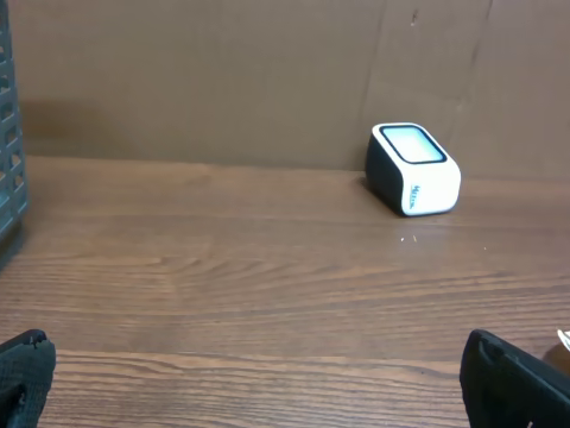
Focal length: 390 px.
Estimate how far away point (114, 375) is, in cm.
27.8
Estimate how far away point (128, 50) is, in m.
0.555
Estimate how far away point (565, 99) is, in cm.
57.1
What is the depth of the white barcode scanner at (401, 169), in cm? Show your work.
Actual span: about 12.1 cm
Opposite edges: (366, 169), (458, 169)
Span in the image = 458 - 366 = 92 px
Distance from the camera = focal length * actual span / span in the image = 390 * 12.1 / 92 = 51.3 cm
